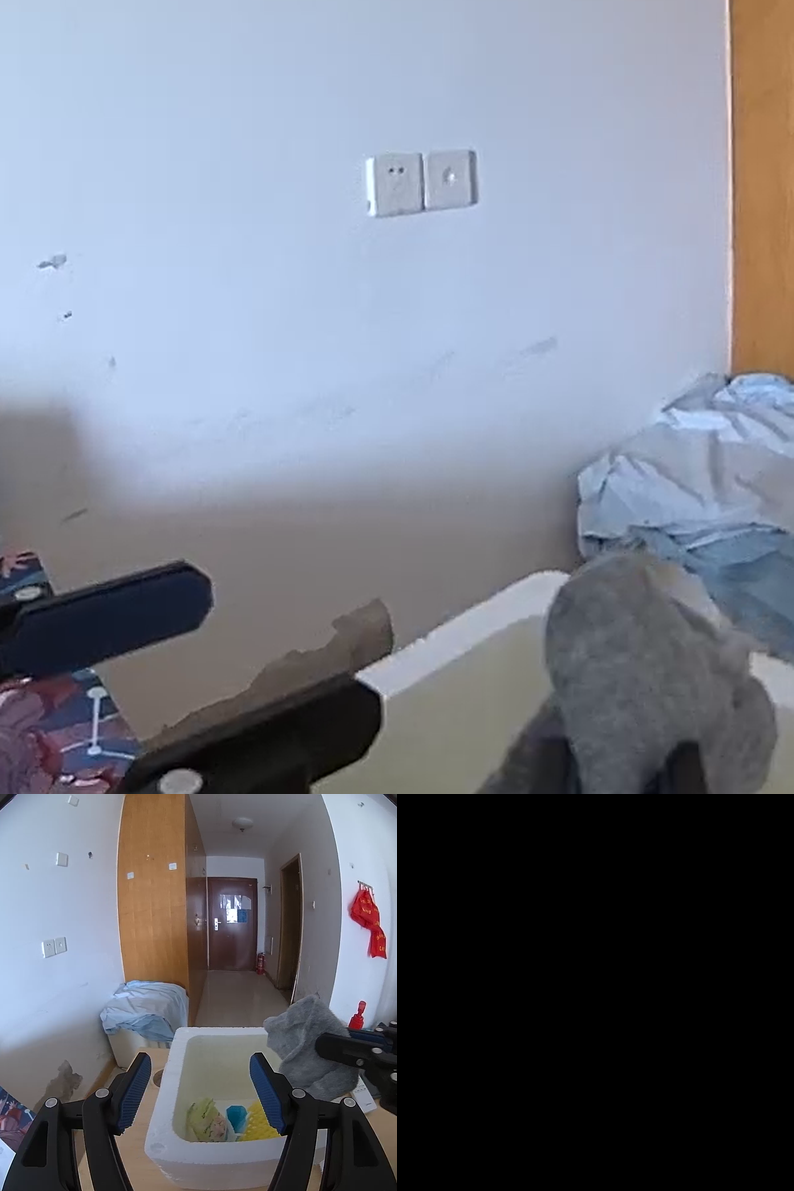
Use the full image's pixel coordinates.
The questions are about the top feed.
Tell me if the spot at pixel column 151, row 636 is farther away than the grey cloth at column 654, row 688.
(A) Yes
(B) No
A
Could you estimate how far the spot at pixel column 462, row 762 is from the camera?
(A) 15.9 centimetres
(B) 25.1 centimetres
B
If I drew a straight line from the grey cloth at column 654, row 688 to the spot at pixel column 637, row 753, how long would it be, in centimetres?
1.1 centimetres
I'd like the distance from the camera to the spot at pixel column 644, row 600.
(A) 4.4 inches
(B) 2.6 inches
A
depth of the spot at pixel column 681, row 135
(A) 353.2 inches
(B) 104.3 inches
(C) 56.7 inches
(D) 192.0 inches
C
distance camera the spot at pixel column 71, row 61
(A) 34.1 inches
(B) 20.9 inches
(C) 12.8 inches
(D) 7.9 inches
A
